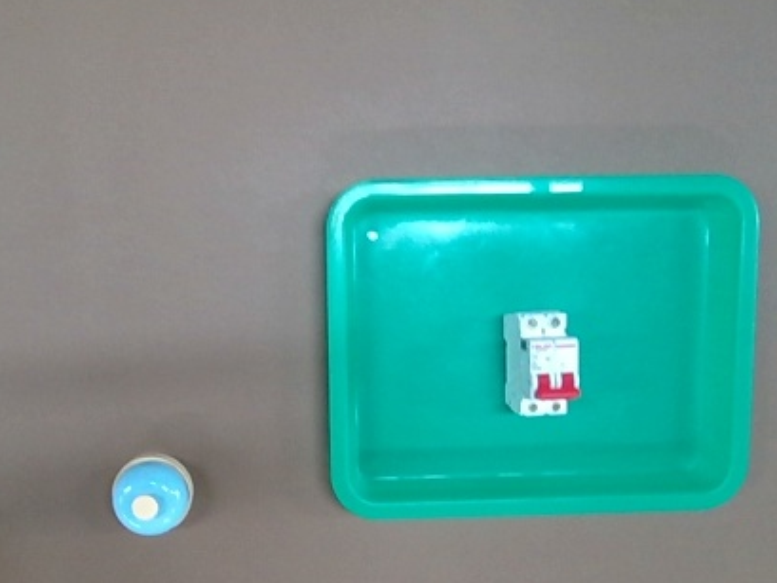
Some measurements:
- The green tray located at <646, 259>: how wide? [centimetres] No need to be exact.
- 33 cm or so.
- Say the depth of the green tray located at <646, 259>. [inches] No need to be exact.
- Estimated at 23 in.
